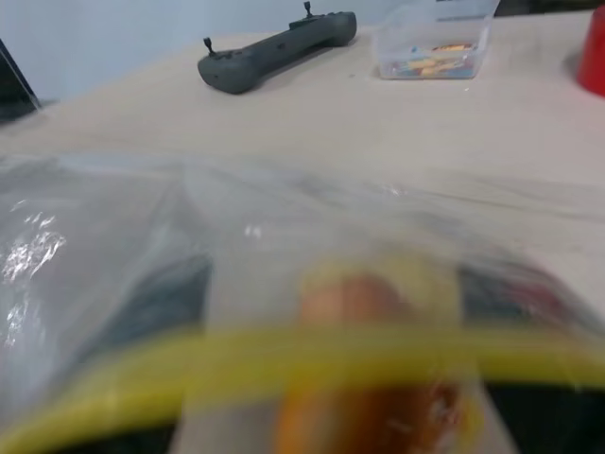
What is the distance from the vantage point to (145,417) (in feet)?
0.225

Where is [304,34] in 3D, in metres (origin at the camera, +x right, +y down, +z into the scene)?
(0.008, -0.218, 0.416)

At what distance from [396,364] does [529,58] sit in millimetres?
361

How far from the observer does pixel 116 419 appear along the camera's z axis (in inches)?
2.52

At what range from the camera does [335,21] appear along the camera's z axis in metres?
0.430

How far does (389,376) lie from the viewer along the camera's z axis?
90mm

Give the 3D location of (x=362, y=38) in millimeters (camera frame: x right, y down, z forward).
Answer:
(83, -242, 471)

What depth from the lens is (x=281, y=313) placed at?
15.3cm

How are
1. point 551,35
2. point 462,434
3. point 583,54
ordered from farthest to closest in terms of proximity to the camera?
point 551,35 → point 583,54 → point 462,434

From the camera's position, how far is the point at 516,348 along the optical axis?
7.4cm

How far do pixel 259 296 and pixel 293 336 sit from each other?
59 millimetres

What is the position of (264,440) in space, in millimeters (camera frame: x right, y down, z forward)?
(-11, 68, 118)

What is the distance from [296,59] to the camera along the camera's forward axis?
1.397ft

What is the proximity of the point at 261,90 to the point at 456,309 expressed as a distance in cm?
34.5

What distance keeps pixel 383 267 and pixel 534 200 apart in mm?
93

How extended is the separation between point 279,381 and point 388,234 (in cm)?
11.0

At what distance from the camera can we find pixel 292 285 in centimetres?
16.4

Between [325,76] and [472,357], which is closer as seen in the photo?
[472,357]

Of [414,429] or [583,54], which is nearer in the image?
[414,429]

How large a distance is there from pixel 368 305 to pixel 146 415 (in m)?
0.070

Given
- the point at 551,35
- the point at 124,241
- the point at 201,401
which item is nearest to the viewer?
the point at 201,401

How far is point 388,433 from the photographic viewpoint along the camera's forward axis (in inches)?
3.49

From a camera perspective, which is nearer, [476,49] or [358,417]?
[358,417]
